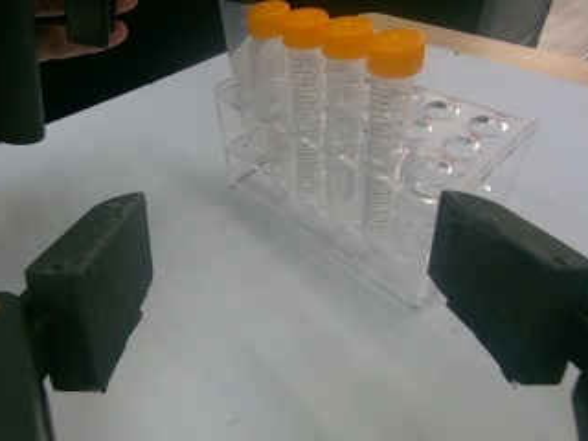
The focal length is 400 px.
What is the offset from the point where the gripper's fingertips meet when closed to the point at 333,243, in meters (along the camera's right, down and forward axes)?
(0.023, 0.007, 0.128)

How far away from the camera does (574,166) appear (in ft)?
0.929

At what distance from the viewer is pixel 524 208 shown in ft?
0.844

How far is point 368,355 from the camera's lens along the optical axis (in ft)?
0.630

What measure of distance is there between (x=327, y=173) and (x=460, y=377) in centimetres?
11.3

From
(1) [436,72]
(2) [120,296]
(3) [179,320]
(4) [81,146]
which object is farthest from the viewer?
(1) [436,72]

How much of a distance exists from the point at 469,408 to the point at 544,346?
0.377 ft

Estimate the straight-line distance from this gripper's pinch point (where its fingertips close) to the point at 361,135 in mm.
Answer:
92

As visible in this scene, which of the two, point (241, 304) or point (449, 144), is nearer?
point (449, 144)

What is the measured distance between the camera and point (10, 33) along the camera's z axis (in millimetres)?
180

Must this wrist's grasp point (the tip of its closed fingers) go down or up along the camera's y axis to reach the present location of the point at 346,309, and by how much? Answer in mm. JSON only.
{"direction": "down", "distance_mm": 40}

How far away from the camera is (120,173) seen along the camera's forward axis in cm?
30.2

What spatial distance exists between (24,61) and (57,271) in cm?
17.9

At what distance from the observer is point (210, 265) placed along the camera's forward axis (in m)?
0.234

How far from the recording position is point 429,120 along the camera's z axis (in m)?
0.205

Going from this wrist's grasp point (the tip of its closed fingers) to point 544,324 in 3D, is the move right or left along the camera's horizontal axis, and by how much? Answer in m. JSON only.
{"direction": "right", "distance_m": 0.046}

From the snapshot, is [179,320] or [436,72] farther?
[436,72]

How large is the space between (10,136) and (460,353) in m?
0.251

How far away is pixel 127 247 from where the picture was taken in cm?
8.5

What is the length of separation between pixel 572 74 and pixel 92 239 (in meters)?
0.489

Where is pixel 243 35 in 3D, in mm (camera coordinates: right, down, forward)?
(-26, -95, 203)

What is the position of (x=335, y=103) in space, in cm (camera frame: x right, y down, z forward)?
(1.8, -5.3, 18.3)

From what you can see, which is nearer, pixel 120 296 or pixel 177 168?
pixel 120 296

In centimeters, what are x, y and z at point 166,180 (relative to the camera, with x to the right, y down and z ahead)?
(-9.6, -3.0, 29.4)

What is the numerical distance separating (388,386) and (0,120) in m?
0.232

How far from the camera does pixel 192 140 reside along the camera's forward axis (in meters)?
0.330

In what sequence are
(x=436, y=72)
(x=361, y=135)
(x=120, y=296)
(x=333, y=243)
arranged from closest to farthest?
(x=120, y=296), (x=361, y=135), (x=333, y=243), (x=436, y=72)
